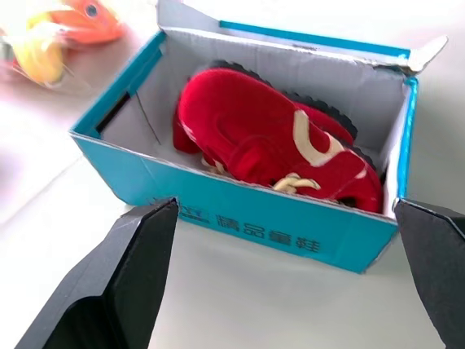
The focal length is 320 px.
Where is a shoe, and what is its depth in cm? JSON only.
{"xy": [250, 131], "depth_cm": 22.4}
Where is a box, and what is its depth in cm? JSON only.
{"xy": [124, 134], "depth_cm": 25.7}
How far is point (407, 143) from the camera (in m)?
0.204
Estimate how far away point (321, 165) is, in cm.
21.9
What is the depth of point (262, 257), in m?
0.257
